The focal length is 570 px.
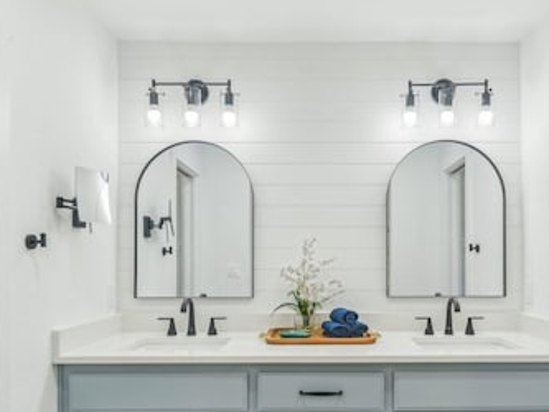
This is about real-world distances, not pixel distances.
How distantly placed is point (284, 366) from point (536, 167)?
157cm

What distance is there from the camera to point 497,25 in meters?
2.75

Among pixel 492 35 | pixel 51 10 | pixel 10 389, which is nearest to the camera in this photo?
pixel 10 389

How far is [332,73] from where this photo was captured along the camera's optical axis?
3023 mm

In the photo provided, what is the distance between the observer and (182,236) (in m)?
3.00

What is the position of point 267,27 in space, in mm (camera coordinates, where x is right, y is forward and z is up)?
(-24, 2842, 857)

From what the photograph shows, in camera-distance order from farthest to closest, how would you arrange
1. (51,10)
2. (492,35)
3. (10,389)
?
(492,35) → (51,10) → (10,389)

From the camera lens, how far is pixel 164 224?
3.01 m

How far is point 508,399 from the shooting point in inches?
85.8

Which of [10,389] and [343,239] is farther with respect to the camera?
[343,239]

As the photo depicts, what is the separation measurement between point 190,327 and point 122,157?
0.95 meters

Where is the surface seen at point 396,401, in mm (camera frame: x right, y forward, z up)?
(496, 2219, -794)

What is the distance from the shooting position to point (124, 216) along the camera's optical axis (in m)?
3.02

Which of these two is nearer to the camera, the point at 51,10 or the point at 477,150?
the point at 51,10

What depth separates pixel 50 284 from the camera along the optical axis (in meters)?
2.26

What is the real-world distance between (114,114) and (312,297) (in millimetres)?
1371

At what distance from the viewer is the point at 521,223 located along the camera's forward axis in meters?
2.87

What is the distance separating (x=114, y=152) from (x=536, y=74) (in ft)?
6.99

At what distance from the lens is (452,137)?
2.96m

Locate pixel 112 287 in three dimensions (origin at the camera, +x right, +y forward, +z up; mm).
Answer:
(-806, 2907, -416)

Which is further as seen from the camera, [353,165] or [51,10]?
[353,165]

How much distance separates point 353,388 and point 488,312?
1.02m

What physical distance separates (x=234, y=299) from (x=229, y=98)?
3.35 feet
